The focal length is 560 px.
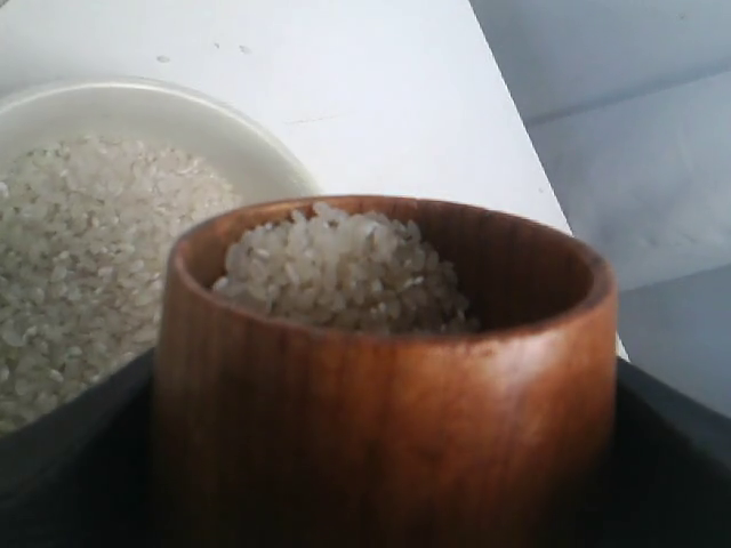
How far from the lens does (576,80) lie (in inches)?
20.17

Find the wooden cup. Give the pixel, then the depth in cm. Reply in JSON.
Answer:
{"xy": [377, 389], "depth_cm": 6.3}

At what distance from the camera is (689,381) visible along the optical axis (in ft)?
1.920

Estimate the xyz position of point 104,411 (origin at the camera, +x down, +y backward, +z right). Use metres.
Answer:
(0.023, -0.081, -0.037)

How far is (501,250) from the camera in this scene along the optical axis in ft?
0.385

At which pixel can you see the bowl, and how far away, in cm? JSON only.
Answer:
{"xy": [234, 125], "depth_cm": 17.6}

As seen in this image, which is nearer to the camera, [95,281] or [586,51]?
[95,281]

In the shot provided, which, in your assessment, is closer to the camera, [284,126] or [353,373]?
[353,373]

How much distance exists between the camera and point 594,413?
0.079 metres

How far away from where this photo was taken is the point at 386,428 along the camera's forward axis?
6.4cm

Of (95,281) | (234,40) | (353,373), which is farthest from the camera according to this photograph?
(234,40)

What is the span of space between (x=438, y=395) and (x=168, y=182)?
0.440ft

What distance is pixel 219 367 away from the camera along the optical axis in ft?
0.230

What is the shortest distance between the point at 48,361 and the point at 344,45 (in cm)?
20.9

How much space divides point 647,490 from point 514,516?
0.024 meters

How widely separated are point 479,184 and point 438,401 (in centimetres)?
28.4

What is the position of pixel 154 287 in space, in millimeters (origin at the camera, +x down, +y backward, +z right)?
(10, -162, -60)

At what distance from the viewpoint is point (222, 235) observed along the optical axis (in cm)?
10.6

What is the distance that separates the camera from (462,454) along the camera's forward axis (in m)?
0.066
